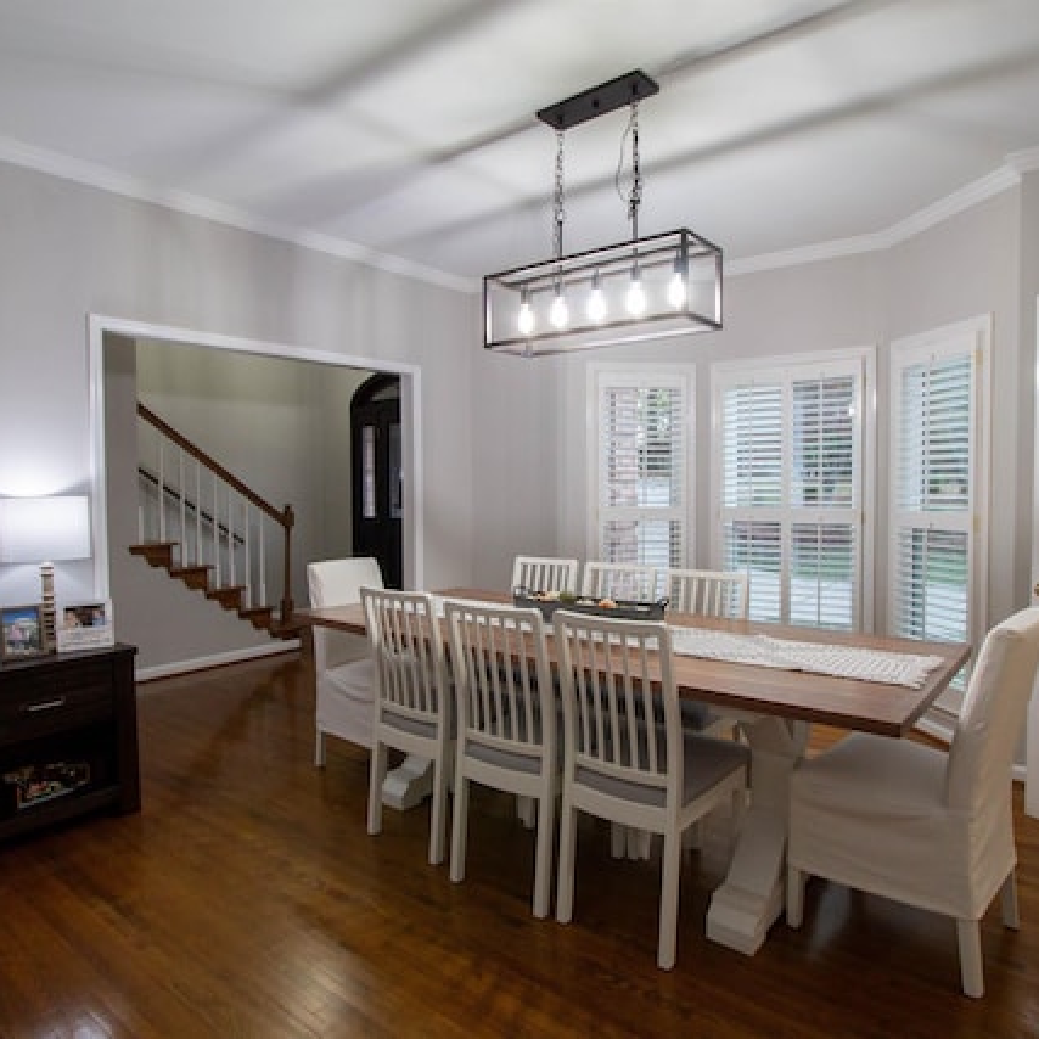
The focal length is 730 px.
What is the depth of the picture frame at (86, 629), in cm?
299.9
